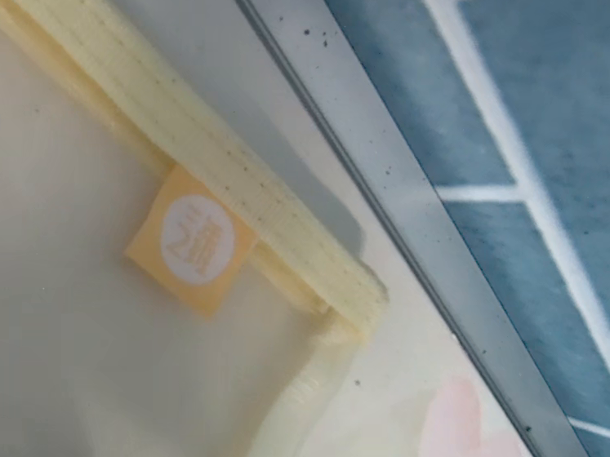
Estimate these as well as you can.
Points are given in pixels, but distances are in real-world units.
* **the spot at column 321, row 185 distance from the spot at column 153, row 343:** 2 in
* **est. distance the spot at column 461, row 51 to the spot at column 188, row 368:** 4 in
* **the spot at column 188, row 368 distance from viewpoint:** 4 in
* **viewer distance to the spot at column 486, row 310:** 8 in
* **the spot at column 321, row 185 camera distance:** 5 in
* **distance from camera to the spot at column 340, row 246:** 5 in
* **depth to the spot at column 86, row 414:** 4 in
